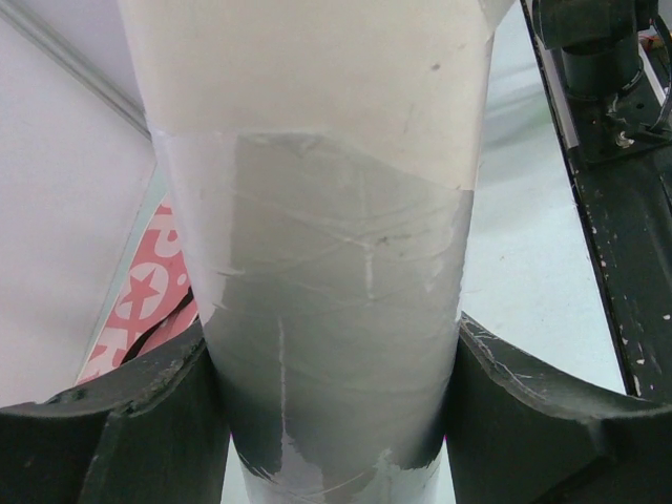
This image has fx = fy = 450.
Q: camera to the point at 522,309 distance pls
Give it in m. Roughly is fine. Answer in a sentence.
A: The point at 522,309 is at a depth of 0.38 m.
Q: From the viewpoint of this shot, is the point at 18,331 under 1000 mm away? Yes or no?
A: Yes.
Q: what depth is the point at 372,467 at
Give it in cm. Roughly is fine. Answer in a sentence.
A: The camera sees the point at 372,467 at a depth of 10 cm.
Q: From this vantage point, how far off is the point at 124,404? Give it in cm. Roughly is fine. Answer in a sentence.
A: The point at 124,404 appears at a camera distance of 7 cm.
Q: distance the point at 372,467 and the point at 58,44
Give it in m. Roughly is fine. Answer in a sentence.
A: In the real scene, the point at 372,467 and the point at 58,44 are separated by 0.94 m, point to point.
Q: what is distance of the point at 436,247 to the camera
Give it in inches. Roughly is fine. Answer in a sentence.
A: Looking through the camera, the point at 436,247 is about 3 in away.
